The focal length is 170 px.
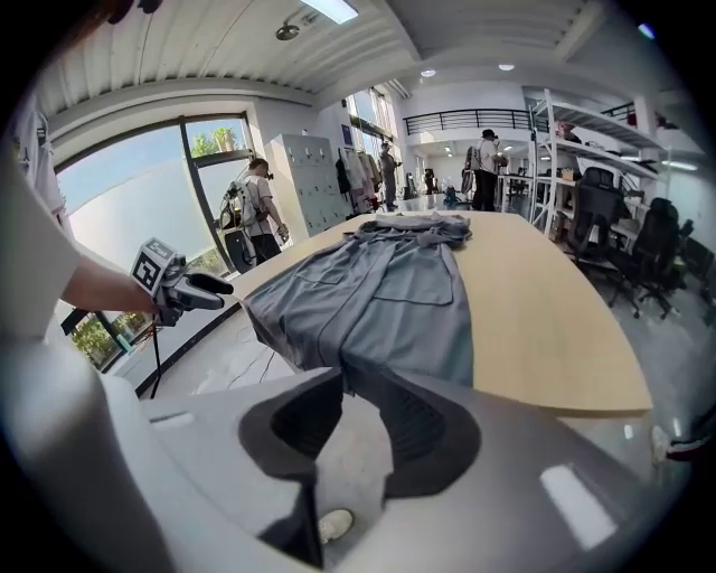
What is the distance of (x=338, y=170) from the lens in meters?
2.833

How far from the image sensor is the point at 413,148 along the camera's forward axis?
19.324 ft

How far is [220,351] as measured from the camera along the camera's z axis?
1.332 metres

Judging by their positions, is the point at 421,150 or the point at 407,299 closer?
the point at 407,299

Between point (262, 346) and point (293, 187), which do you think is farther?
point (293, 187)

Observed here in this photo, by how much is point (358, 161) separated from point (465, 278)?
3563 millimetres

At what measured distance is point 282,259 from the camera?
62.6 cm

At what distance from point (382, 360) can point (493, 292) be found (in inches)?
8.99

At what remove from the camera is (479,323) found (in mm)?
204

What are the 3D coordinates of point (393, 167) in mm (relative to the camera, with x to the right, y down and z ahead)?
(866, -3070, 3777)

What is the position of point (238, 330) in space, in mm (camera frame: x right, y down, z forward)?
(-1306, 479, 1571)

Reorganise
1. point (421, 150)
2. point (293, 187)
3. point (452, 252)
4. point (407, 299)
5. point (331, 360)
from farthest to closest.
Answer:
point (421, 150) → point (293, 187) → point (452, 252) → point (407, 299) → point (331, 360)

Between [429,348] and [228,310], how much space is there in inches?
93.07

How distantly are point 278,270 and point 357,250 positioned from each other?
0.277 meters

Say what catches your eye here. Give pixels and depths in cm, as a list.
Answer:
- garment (380, 292): 30.7 cm

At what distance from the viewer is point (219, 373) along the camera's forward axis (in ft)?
3.680

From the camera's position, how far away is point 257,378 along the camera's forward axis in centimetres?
106.5

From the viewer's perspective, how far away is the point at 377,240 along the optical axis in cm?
54.0
